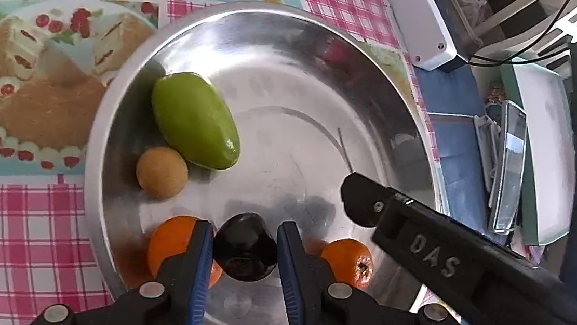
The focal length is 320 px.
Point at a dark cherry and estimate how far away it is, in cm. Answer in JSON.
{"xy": [245, 246], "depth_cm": 11.8}
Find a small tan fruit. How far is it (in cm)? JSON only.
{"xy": [162, 172], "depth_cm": 15.0}
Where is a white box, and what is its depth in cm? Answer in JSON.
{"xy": [420, 27], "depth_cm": 29.7}
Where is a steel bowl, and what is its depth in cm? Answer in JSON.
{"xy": [340, 71], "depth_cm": 22.9}
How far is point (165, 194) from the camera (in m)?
0.15
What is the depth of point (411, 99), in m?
0.29
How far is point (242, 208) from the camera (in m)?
0.18
